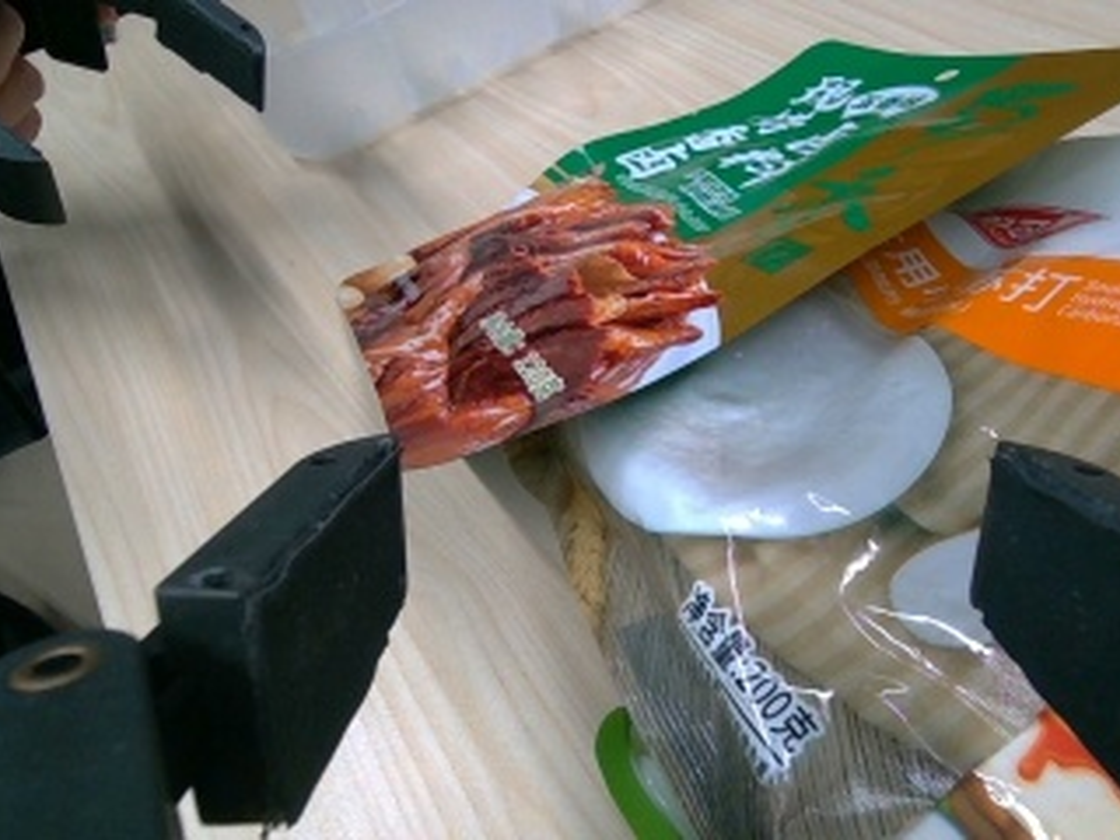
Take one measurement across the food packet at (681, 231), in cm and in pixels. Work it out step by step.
Physical size ≈ 22.5 cm
Edge pixels: (376, 384), (1033, 56)
Apparent size = sqrt((1033 - 376)^2 + (384 - 56)^2) = 734 px
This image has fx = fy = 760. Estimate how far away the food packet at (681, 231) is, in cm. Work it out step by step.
Depth = focal length * physical size / apparent size = 760 * 22.5 / 734 = 23.3 cm
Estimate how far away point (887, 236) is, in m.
0.176
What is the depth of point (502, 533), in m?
0.204
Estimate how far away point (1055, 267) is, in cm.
17.6
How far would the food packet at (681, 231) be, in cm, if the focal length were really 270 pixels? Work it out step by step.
Depth = focal length * physical size / apparent size = 270 * 22.5 / 734 = 8.3 cm
